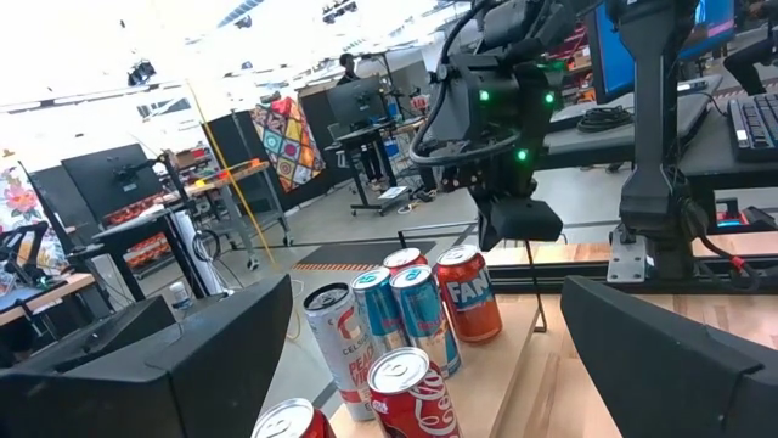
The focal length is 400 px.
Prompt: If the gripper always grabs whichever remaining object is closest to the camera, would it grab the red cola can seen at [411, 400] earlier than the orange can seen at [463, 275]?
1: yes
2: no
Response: 1

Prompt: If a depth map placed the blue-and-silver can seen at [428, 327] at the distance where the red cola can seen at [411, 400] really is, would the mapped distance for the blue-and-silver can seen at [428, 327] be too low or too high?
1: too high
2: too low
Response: 2

